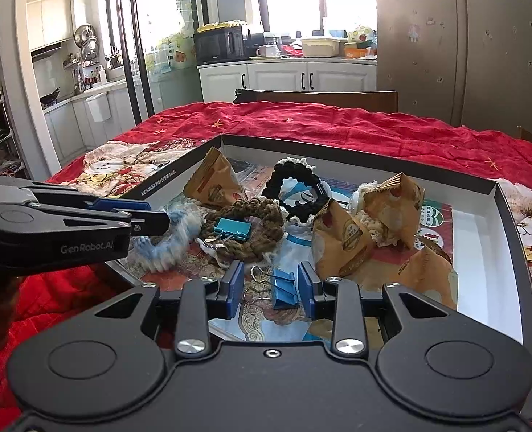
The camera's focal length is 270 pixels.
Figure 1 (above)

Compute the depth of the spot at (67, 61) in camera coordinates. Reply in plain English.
The estimated depth of the spot at (67, 61) from the camera is 8.4 ft.

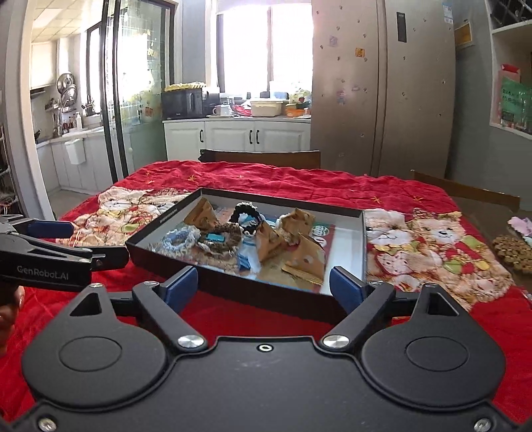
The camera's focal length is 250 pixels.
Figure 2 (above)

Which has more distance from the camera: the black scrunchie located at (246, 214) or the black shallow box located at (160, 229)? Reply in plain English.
Checking the black shallow box located at (160, 229) against the black scrunchie located at (246, 214), the farther from the camera turns out to be the black scrunchie.

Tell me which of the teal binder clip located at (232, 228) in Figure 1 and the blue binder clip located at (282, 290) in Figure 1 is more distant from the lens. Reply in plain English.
Checking the teal binder clip located at (232, 228) in Figure 1 against the blue binder clip located at (282, 290) in Figure 1, the farther from the camera turns out to be the teal binder clip.

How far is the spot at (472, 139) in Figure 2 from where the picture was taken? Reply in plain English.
The z-distance from the camera to the spot at (472, 139) in Figure 2 is 3.2 ft.

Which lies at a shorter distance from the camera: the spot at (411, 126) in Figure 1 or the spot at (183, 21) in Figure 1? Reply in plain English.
Of the spot at (411, 126) in Figure 1 and the spot at (183, 21) in Figure 1, nearest the camera position is the spot at (411, 126) in Figure 1.

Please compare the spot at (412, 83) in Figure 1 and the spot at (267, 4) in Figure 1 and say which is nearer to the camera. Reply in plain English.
Comparing how far the spot at (412, 83) in Figure 1 and the spot at (267, 4) in Figure 1 are from the camera, the nearer is the spot at (412, 83) in Figure 1.

